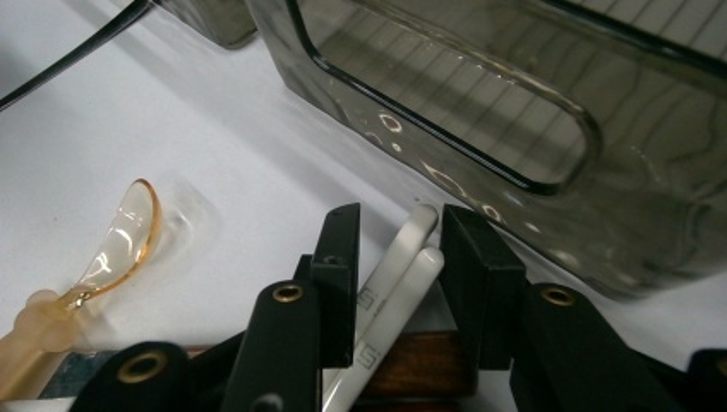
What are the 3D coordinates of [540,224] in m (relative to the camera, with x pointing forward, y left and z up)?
(0.098, -0.047, -0.005)

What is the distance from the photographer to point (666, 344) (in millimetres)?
98

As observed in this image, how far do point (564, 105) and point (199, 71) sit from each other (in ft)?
0.520

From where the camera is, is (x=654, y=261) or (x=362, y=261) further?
(x=362, y=261)

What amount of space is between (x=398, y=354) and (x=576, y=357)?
0.046 meters

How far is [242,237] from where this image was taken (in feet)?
0.429

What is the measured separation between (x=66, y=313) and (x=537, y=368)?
13.9cm

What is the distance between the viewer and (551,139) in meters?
0.105

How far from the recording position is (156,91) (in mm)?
169

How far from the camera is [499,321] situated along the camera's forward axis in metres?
0.068

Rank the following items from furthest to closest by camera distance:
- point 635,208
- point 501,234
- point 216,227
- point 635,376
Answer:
point 216,227
point 501,234
point 635,208
point 635,376

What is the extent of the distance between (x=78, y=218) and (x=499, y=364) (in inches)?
6.34

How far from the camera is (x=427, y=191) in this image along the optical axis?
12.6cm

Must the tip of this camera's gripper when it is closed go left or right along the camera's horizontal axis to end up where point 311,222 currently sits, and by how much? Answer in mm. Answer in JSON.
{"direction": "left", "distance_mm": 27}

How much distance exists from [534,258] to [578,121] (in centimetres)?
5.9

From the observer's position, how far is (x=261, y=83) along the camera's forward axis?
16.0cm

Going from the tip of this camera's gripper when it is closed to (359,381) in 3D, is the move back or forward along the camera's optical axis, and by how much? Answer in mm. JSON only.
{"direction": "back", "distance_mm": 33}

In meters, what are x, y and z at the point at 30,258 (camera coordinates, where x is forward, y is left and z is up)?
(0.143, 0.129, -0.020)

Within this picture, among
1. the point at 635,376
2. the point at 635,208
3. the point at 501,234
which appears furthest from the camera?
the point at 501,234

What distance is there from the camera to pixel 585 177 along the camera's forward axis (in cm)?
7.3

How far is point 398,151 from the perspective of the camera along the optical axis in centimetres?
12.6

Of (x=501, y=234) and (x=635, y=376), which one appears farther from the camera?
(x=501, y=234)

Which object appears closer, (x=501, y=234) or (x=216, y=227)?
(x=501, y=234)

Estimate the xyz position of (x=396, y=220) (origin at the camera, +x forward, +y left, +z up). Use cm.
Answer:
(12.4, -1.1, -0.5)

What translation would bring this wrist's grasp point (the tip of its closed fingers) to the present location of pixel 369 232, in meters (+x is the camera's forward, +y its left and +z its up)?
(0.011, 0.007, -0.002)

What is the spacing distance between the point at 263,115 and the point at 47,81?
125 millimetres

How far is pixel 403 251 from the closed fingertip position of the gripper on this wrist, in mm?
23
